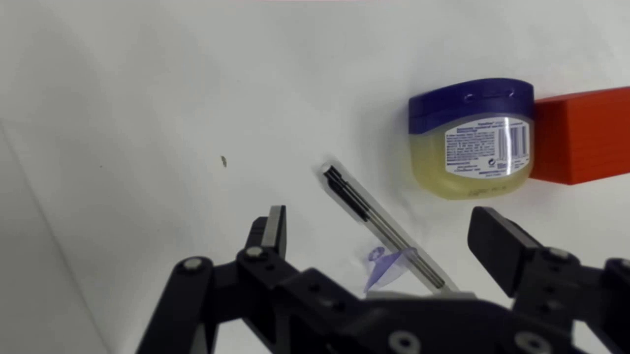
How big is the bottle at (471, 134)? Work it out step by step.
True size ≈ 6.7 cm
Edge pixels: (471, 81), (471, 198)
Size in the image = 198 − 81 = 117 px
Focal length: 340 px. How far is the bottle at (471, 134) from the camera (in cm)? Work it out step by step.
Depth = focal length × true size / size in the image = 340 × 6.7 / 117 = 19.5 cm
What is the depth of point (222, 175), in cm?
22.1
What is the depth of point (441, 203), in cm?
23.9
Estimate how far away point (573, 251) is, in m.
0.255
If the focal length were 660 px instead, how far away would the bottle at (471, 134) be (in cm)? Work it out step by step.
Depth = focal length × true size / size in the image = 660 × 6.7 / 117 = 37.8 cm
